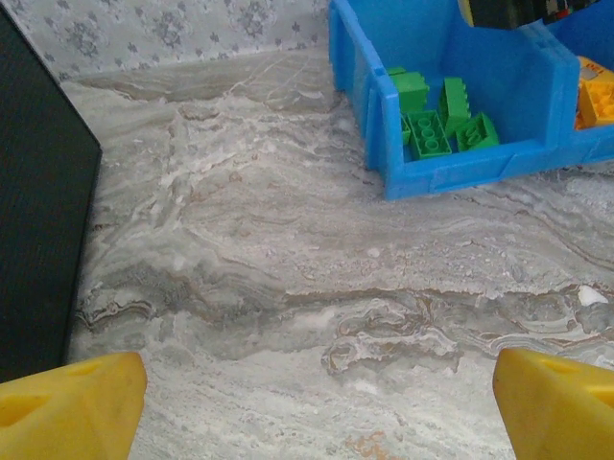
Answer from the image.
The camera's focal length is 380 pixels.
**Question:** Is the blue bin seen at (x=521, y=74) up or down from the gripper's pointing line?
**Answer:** up

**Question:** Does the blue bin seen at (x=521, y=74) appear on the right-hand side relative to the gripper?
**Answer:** yep

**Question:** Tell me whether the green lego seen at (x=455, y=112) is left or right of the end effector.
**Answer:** right

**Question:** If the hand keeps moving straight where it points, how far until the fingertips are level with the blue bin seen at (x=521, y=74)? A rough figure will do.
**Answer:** 29 centimeters

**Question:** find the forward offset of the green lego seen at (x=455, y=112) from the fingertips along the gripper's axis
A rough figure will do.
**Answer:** 33 centimeters

